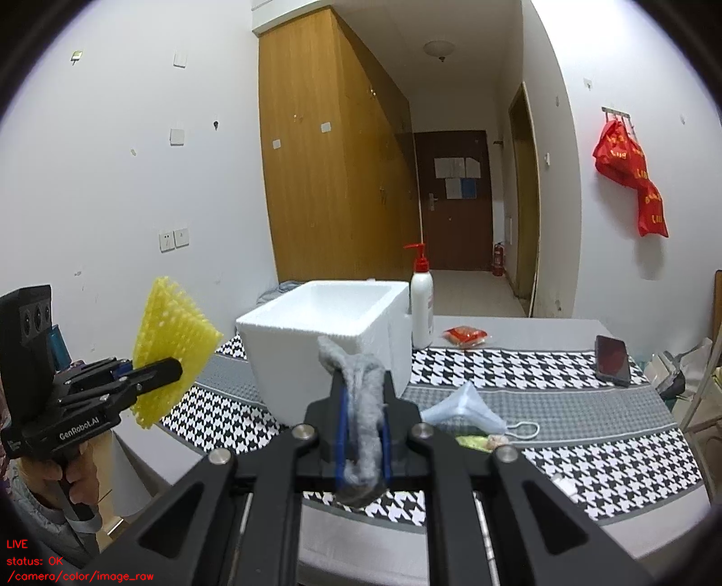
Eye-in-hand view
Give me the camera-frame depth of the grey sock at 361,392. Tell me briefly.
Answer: 9 cm or so.
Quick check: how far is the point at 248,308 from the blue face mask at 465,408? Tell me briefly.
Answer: About 155 cm.
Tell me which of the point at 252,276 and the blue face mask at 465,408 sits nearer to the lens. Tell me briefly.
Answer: Going with the blue face mask at 465,408.
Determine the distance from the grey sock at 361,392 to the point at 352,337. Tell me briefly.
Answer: The distance is about 16 cm.
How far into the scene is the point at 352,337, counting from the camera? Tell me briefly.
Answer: It's 25 cm away.
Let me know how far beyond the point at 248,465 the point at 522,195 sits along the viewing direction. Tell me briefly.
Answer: Estimated 218 cm.
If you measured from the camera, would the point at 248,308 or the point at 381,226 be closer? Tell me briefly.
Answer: The nearer one is the point at 248,308.
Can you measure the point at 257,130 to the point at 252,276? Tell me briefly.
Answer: Approximately 98 cm.
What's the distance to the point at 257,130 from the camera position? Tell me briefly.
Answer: Its depth is about 146 cm.
